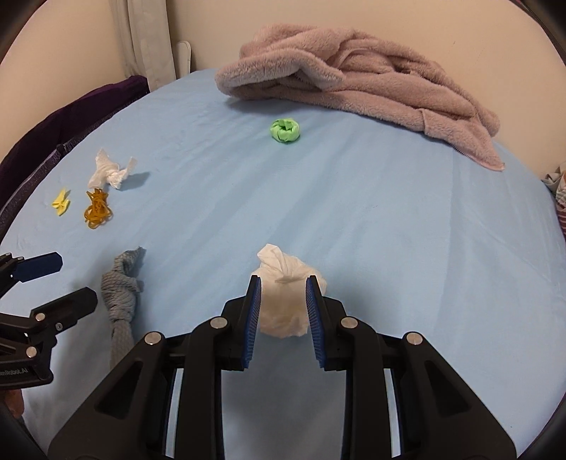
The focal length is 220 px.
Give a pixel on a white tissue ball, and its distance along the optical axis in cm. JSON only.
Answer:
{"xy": [286, 293], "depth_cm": 13.9}

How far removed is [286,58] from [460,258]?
12.93 inches

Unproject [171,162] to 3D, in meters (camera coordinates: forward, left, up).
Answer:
(0.274, 0.160, 0.093)

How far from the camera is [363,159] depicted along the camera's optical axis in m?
0.260

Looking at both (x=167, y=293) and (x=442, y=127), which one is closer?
(x=167, y=293)

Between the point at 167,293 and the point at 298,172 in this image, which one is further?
the point at 298,172

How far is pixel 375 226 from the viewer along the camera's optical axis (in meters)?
0.198

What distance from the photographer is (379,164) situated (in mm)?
255

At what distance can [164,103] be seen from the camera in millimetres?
456

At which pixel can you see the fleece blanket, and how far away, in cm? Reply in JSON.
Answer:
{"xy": [353, 74], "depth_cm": 32.9}

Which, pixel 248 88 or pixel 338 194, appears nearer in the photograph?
pixel 338 194

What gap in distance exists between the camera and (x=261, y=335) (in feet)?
0.478

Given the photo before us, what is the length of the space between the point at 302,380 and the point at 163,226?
0.642ft

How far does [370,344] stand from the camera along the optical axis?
0.215ft

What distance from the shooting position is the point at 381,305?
153 mm

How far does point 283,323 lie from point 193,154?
259 millimetres

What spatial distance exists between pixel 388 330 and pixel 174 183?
0.277 metres

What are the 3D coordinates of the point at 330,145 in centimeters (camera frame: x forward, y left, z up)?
(27.8, -6.4, 11.2)

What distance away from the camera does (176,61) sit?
659 mm
